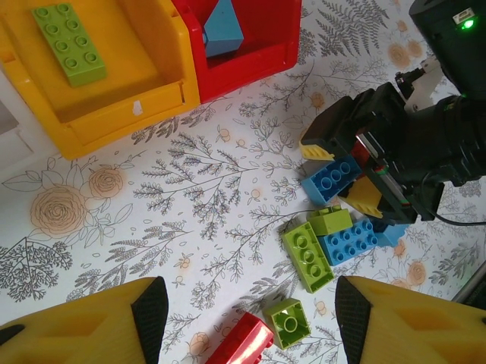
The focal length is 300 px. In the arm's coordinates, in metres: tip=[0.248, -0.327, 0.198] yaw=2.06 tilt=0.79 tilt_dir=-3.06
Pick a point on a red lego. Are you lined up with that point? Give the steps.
Red lego: pixel (244, 346)
Going straight down, the gripper lands at: (173, 272)
Gap right in the picture ≈ 0.054 m
Gap up in the picture ≈ -0.058 m
Picture right, in the arm's axes = (cos(yaw), sin(yaw)) = (cos(2.06), sin(2.06)) = (-0.470, 0.883)
Picture up, in the arm's axes = (-sin(yaw), cos(yaw)) = (-0.883, -0.470)
Move = gap right · picture right + gap up · picture up = 0.054 · (-0.470, 0.883) + (-0.058) · (-0.883, -0.470) = (0.026, 0.075) m
Target = tip + move = (0.248, -0.327) + (0.026, 0.075) = (0.274, -0.252) m
Distance to move = √(0.026² + 0.075²) = 0.079 m
Lined up (within 0.02 m)? 0.079 ≥ 0.02, so no
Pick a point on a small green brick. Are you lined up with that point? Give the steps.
Small green brick: pixel (285, 318)
Going straight down, the gripper lands at: (173, 272)
Gap right in the picture ≈ 0.098 m
Gap up in the picture ≈ -0.042 m
Picture right, in the arm's axes = (cos(yaw), sin(yaw)) = (cos(2.06), sin(2.06)) = (-0.470, 0.883)
Picture up, in the arm's axes = (-sin(yaw), cos(yaw)) = (-0.883, -0.470)
Move = gap right · picture right + gap up · picture up = 0.098 · (-0.470, 0.883) + (-0.042) · (-0.883, -0.470) = (-0.009, 0.106) m
Target = tip + move = (0.248, -0.327) + (-0.009, 0.106) = (0.239, -0.221) m
Distance to move = √((-0.009)² + 0.106²) = 0.106 m
Lined up (within 0.02 m)? 0.106 ≥ 0.02, so no
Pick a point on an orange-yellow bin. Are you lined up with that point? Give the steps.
Orange-yellow bin: pixel (140, 37)
Going straight down, the gripper lands at: (173, 272)
Gap right in the picture ≈ -0.045 m
Gap up in the picture ≈ 0.218 m
Picture right, in the arm's axes = (cos(yaw), sin(yaw)) = (cos(2.06), sin(2.06)) = (-0.470, 0.883)
Picture up, in the arm's axes = (-sin(yaw), cos(yaw)) = (-0.883, -0.470)
Move = gap right · picture right + gap up · picture up = -0.045 · (-0.470, 0.883) + 0.218 · (-0.883, -0.470) = (-0.171, -0.142) m
Target = tip + move = (0.248, -0.327) + (-0.171, -0.142) = (0.077, -0.469) m
Distance to move = √((-0.171)² + (-0.142)²) = 0.222 m
Lined up (within 0.02 m)? 0.222 ≥ 0.02, so no
